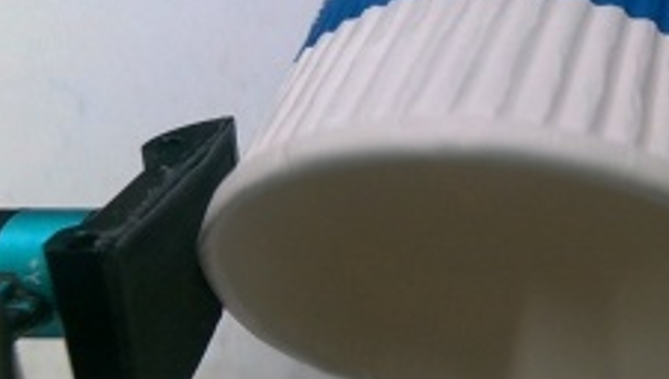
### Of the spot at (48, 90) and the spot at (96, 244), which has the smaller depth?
the spot at (96, 244)

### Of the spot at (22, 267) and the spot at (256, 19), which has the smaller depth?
the spot at (22, 267)

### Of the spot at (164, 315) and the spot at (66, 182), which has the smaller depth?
the spot at (164, 315)

